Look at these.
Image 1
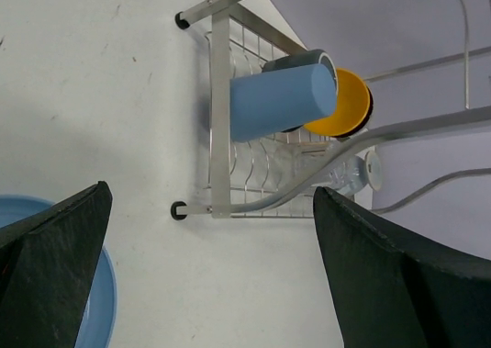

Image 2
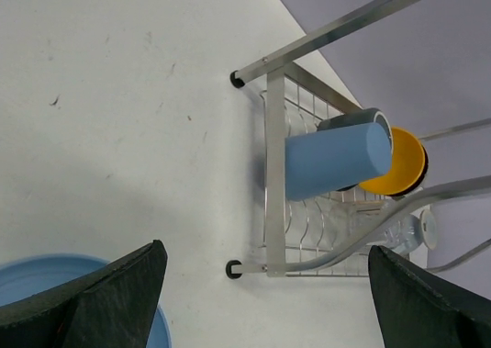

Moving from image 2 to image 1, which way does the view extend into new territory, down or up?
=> down
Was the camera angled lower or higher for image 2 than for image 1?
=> higher
